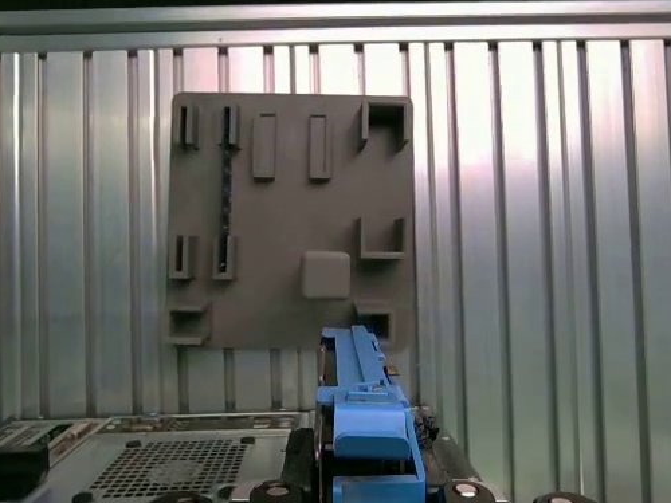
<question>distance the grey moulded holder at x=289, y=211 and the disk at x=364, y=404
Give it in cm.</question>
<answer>About 31.9 centimeters, straight-line.</answer>
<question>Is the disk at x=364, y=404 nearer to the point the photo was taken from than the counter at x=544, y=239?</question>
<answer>Yes</answer>
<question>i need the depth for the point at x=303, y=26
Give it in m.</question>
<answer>It's roughly 0.459 meters from the lens.</answer>
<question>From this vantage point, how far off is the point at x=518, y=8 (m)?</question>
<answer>About 0.461 meters from the camera.</answer>
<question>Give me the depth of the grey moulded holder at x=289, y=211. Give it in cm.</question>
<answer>It's about 44.6 centimeters away.</answer>
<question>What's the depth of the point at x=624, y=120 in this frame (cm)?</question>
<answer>Approximately 46.7 centimeters.</answer>
